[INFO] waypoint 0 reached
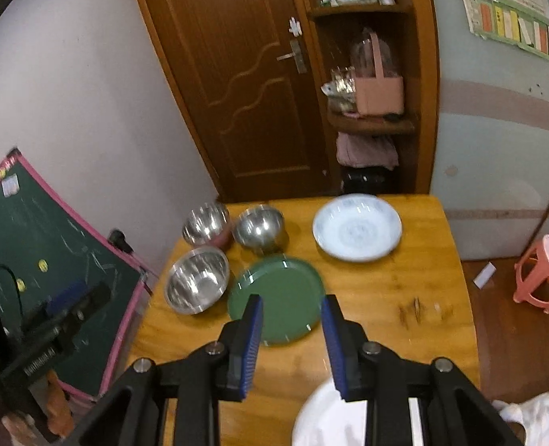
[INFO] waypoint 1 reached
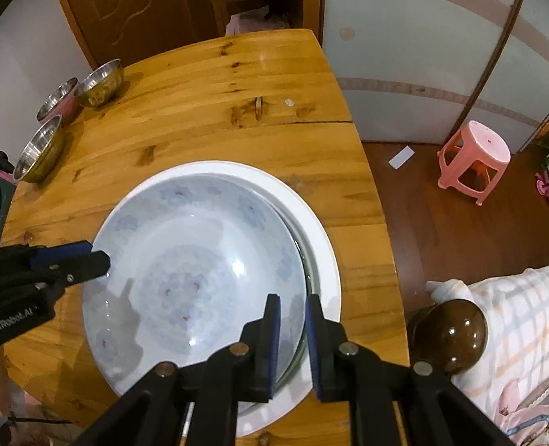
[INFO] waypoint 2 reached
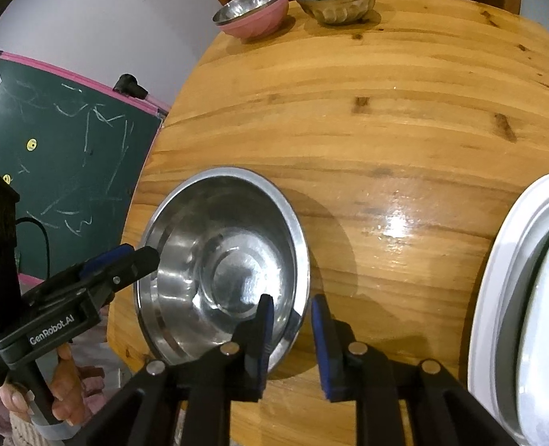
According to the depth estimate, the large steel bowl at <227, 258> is 0.2 m from the camera.
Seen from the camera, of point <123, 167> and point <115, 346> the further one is point <123, 167>.
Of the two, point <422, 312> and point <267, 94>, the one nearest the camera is point <422, 312>.
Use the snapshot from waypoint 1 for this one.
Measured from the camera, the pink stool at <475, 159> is 0.7 m away.
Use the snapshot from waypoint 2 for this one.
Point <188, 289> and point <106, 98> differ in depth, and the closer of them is point <188, 289>.
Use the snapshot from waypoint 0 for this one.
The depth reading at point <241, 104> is 1.3 m.
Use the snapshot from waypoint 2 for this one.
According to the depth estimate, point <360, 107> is 0.2 m from the camera.
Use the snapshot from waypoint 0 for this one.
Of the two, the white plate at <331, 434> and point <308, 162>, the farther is point <308, 162>.
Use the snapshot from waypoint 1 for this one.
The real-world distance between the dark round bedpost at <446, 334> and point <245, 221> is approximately 0.3 m.
